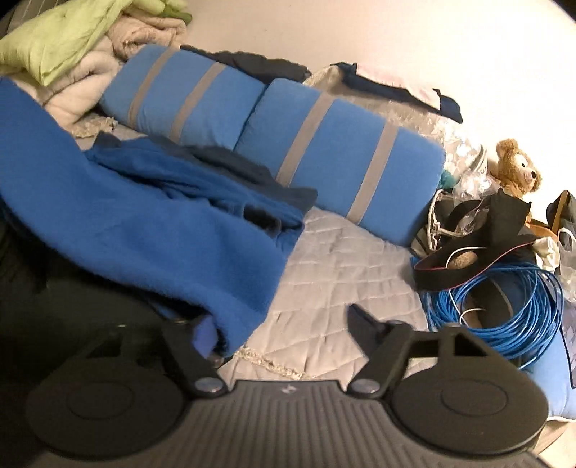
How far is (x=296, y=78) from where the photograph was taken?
717 mm

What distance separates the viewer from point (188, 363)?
2.54 inches

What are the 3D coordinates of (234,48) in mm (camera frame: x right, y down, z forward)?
(-237, -872, 934)

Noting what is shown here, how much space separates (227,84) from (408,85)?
0.56m

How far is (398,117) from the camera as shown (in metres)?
0.74

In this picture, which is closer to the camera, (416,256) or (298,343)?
(298,343)

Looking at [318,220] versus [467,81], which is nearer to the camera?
[318,220]

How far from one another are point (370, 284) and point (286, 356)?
0.25m

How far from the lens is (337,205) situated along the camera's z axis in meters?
0.71

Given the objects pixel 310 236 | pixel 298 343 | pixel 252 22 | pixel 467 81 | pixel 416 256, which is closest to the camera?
pixel 298 343

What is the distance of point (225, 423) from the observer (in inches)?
1.73

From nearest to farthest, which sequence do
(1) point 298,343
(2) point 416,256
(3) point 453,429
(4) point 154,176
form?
1. (3) point 453,429
2. (1) point 298,343
3. (4) point 154,176
4. (2) point 416,256

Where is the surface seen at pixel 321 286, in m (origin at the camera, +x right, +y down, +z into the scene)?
(0.050, 0.060, 0.399)

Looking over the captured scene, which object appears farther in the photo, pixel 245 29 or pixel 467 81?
pixel 245 29

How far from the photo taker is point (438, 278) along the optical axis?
18.90 inches

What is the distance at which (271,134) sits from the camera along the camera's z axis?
2.321 ft

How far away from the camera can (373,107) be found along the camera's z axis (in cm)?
74.8

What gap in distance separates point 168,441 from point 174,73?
94.2 centimetres

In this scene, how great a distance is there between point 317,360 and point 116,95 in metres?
0.98

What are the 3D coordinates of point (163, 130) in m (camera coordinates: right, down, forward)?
(-0.392, -0.365, 0.726)

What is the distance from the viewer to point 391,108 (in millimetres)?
735

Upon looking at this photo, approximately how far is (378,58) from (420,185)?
1.966 feet

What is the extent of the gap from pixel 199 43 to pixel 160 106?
0.57 meters
